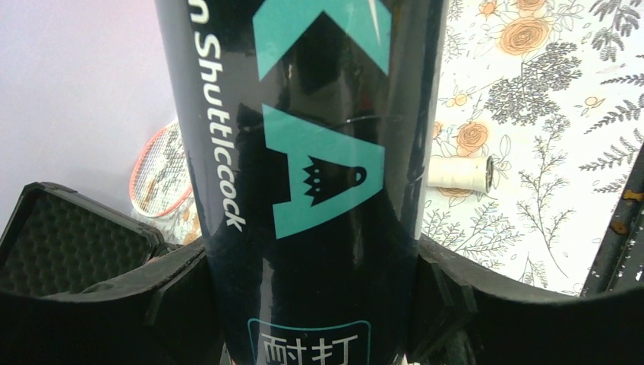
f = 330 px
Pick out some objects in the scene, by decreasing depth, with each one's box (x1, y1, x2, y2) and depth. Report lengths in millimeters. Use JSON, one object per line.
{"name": "badminton racket", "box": [129, 120, 192, 217], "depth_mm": 625}
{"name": "black plastic case", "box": [0, 182, 167, 297], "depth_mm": 481}
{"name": "white cylindrical roll", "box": [427, 156, 494, 194], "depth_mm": 268}

